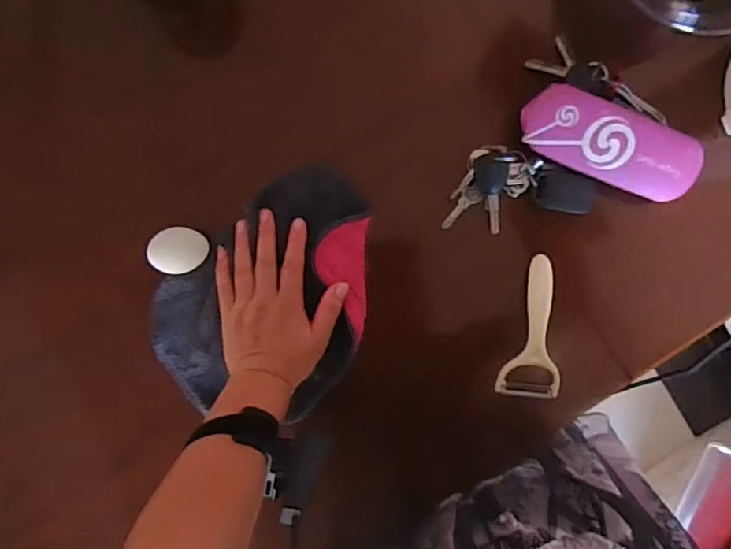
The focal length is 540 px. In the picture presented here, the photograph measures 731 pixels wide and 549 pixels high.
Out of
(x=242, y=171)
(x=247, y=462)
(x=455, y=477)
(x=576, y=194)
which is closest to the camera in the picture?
(x=247, y=462)

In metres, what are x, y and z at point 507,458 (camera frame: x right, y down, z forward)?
(0.151, 0.196, 0.557)

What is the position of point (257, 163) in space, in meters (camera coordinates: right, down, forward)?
(-0.130, -0.134, 0.659)

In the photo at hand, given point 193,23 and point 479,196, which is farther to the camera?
point 193,23

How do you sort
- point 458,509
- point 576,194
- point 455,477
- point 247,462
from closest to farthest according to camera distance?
point 247,462
point 458,509
point 576,194
point 455,477

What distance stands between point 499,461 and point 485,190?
285mm

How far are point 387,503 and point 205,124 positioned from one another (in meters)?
0.45

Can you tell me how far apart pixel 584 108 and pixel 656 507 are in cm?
42.4

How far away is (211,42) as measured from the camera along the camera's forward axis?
62.2 cm

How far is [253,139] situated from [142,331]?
0.873 feet

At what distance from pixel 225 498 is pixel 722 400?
125.4 cm

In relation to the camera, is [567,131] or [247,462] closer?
[247,462]

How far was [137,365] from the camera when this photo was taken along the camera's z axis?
542mm

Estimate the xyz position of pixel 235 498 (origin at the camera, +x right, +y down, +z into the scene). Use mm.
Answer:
(-87, 150, 355)

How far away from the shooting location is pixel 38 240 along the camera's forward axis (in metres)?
0.52

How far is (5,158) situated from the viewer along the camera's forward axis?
1.648 ft

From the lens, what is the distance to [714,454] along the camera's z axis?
3.376 ft

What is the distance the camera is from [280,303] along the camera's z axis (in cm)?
48.3

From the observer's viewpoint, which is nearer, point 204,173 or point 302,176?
point 302,176

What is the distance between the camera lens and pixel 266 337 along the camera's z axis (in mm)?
480

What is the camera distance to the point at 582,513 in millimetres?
446

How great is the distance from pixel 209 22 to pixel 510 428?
0.56 m

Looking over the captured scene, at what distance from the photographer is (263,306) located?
0.48 meters
